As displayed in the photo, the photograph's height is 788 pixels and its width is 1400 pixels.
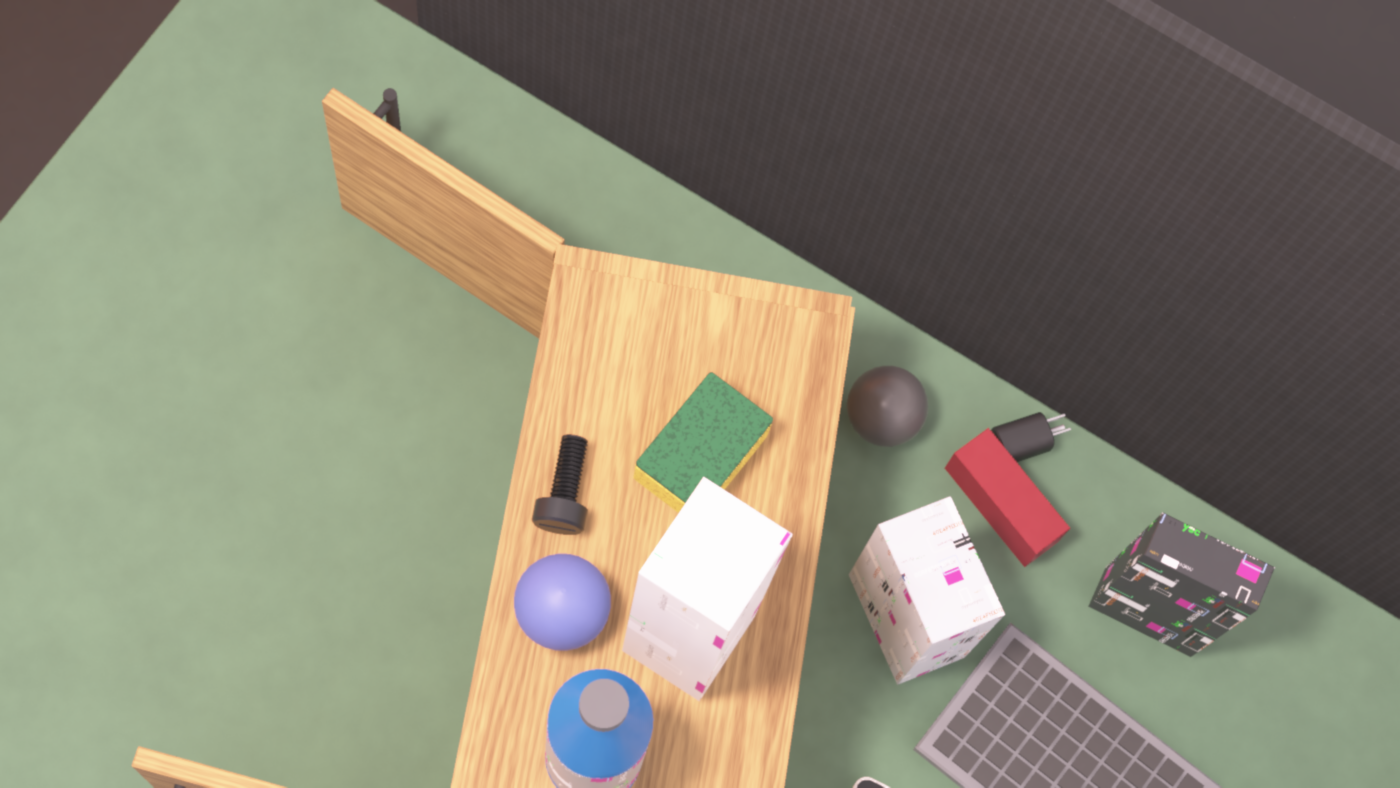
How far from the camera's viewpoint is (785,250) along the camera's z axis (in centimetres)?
187.7

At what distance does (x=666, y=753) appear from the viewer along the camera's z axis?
1.526 meters

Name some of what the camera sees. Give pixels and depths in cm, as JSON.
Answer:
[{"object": "block", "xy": [1006, 497], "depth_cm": 177.5}, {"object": "plug", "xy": [1028, 435], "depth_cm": 180.9}]

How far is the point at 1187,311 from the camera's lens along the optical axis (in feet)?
6.926

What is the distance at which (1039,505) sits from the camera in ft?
5.824

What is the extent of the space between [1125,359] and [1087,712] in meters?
0.606

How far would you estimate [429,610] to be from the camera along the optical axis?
1755 mm

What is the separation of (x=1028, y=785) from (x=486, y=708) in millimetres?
462

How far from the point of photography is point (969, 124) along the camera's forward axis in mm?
2043

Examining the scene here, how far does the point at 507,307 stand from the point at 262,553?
11.01 inches

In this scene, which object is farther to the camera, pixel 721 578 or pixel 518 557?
pixel 518 557

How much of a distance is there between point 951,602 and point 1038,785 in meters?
0.202

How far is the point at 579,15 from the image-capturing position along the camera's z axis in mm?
2306

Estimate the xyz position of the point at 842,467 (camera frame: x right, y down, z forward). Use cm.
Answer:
(11.7, 6.1, 182.0)

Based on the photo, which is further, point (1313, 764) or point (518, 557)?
point (1313, 764)

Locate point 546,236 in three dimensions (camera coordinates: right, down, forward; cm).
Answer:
(-11.4, -11.7, 164.1)

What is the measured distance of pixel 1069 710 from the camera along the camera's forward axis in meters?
1.753

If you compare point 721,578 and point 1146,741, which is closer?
point 721,578
